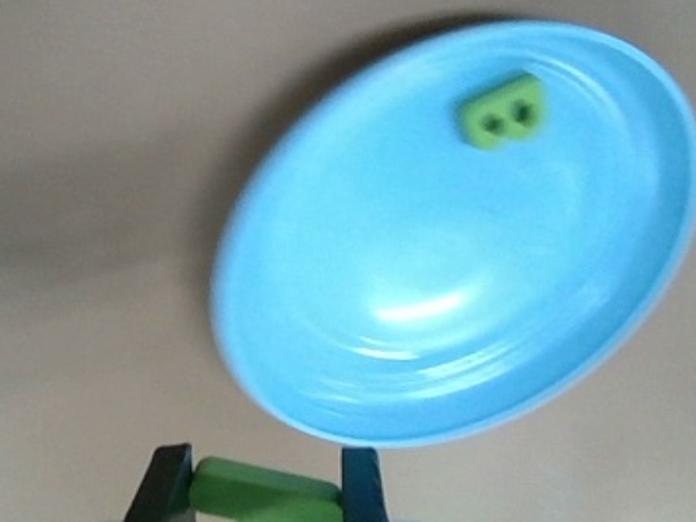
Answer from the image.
Which sits further from the lens, point [121, 42] or point [236, 196]?
1: point [236, 196] 2: point [121, 42]
1

How much is the distance from point [147, 370] to point [121, 42]?
1: 13.9cm 2: 7.6cm
1

the depth at point [627, 103]?
1: 13.6cm 2: 28.8cm 3: 6.5cm
2

